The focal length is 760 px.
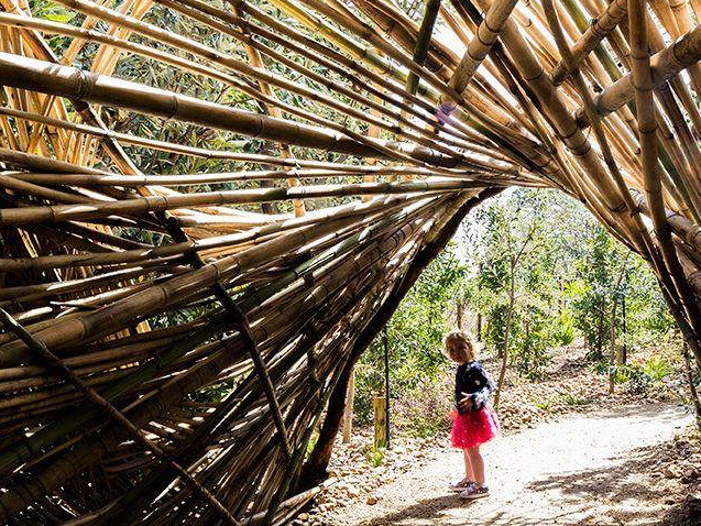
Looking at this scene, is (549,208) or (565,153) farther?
(549,208)

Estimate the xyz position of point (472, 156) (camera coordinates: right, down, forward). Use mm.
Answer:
(402, -348, 2508)

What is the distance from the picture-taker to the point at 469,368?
456 centimetres

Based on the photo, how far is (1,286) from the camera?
1.79 meters

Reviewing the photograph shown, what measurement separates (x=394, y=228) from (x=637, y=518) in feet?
5.62

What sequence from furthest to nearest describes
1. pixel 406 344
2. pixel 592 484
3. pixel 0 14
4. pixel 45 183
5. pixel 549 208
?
pixel 549 208 > pixel 406 344 > pixel 592 484 > pixel 45 183 > pixel 0 14

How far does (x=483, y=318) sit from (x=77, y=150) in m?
10.0

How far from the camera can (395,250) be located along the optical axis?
3.13 meters

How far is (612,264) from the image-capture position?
31.8ft

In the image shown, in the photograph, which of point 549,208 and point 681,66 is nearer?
point 681,66

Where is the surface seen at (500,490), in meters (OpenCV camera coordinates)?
(0.85, 1.29, 4.22)

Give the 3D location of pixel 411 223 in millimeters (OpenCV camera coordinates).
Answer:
(247, -157, 3097)

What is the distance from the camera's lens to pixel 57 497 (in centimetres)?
220

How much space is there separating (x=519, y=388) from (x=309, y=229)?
6.76 meters

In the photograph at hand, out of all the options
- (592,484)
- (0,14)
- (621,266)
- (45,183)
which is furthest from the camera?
(621,266)

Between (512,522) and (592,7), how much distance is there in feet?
8.40

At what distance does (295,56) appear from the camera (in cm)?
481

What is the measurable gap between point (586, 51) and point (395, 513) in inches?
116

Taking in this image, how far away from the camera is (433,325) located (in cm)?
807

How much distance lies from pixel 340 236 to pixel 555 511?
1956mm

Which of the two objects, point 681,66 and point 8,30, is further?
point 8,30

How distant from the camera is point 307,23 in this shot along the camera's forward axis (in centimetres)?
189

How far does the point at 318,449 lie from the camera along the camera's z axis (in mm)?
3605
